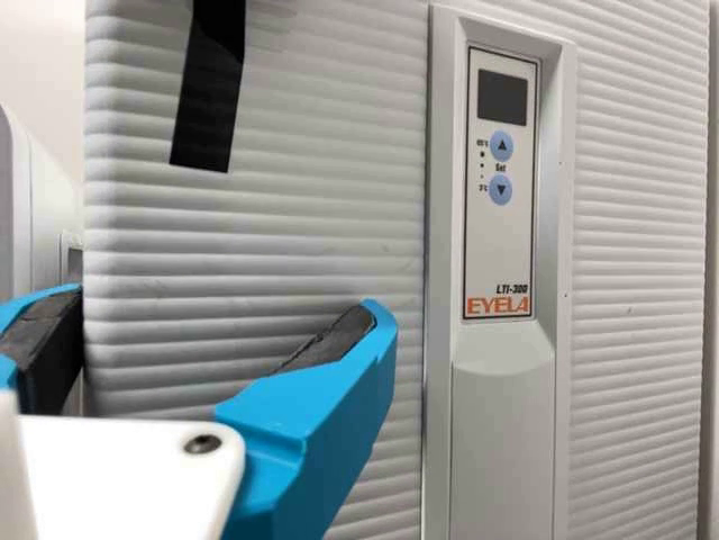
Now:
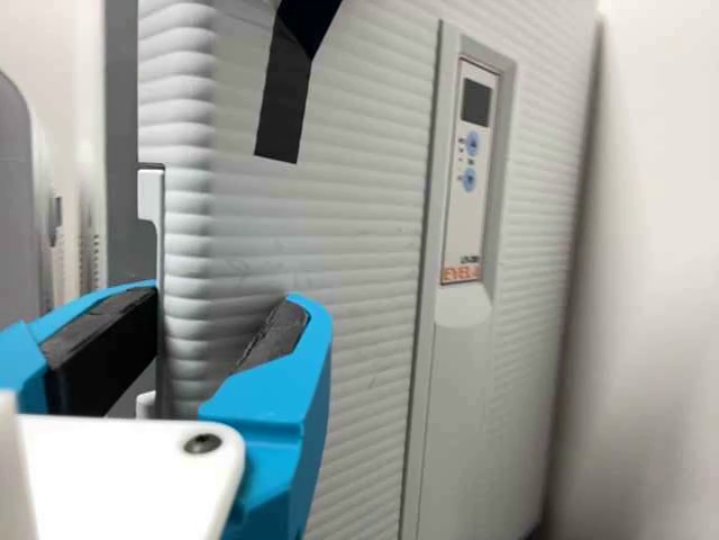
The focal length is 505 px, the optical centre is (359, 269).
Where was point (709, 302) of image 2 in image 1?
out of view
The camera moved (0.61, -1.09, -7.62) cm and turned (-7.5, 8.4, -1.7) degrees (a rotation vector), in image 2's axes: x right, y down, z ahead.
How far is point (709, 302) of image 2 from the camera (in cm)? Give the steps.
Match in image 1: out of view, so can't triangulate
Estimated depth ≈ 34.5 cm
